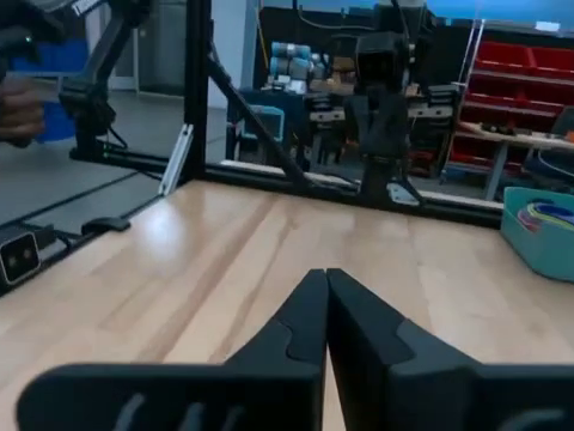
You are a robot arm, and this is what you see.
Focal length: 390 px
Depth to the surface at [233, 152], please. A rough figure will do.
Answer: I'd estimate 279 cm.
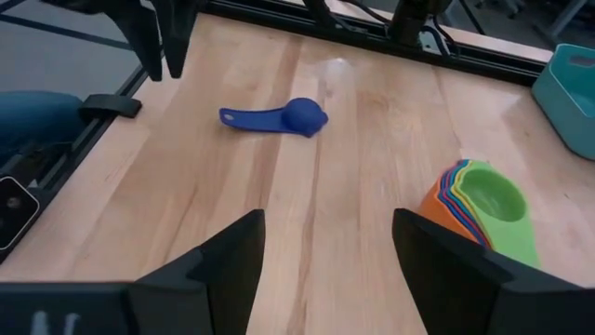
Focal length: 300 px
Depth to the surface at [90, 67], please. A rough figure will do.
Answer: I'd estimate 156 cm.
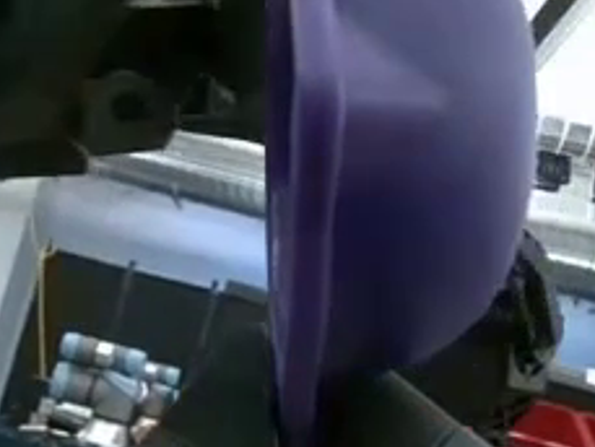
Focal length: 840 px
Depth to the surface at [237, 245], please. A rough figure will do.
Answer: I'd estimate 471 cm.
